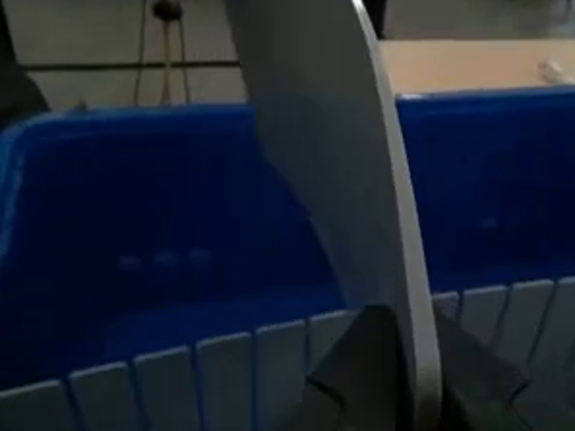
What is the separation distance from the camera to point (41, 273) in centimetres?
46.7

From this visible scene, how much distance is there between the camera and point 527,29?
3245 mm

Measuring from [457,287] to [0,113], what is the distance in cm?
49.9

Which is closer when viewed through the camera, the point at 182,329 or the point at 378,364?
the point at 378,364

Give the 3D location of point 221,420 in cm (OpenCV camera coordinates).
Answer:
(-3.7, 11.7, 36.0)

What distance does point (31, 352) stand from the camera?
0.42 meters

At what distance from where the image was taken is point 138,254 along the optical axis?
0.55m

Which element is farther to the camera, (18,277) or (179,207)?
(179,207)

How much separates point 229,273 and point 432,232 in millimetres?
199

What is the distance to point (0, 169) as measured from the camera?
435mm

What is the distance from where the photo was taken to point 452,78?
1.16 metres

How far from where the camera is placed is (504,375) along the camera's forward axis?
7.4 cm

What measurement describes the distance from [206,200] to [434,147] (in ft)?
0.67

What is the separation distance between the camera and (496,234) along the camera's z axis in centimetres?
61.9

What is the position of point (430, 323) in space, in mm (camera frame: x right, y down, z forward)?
(20, 15, 87)

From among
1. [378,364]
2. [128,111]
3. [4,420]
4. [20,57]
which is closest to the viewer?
[378,364]
